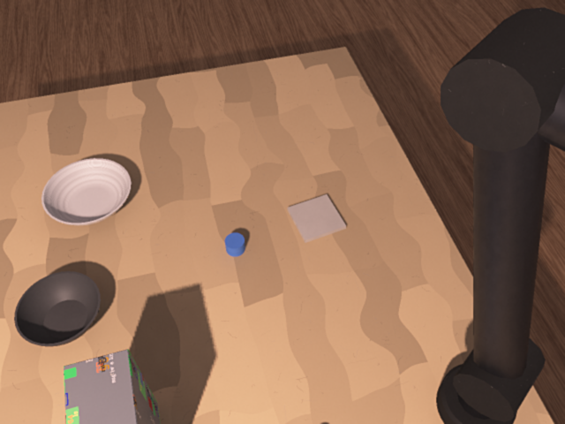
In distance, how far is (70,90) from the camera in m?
2.117

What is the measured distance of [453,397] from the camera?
2.149 ft

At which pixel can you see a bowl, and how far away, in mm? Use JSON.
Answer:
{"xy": [86, 192], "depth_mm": 905}

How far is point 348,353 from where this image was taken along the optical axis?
728 mm

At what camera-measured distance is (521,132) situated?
1.137ft

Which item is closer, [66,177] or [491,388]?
[491,388]

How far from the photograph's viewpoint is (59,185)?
35.26 inches

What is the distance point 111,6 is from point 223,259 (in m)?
2.061

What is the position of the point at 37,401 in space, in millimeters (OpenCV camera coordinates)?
(-311, 240, 692)

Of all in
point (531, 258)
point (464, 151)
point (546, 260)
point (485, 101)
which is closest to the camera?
point (485, 101)

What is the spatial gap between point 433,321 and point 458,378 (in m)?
0.173

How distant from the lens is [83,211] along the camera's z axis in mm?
879

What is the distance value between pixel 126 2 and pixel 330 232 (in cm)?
209.0

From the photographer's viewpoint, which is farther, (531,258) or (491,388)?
(491,388)

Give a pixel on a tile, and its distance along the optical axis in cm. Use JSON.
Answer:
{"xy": [316, 218], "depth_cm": 86.1}

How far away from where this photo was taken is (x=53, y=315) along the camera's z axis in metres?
0.763

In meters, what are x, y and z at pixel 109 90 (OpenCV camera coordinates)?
(-0.340, -0.239, 1.074)

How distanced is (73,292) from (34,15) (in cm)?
210.6

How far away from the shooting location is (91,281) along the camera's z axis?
75.9 centimetres
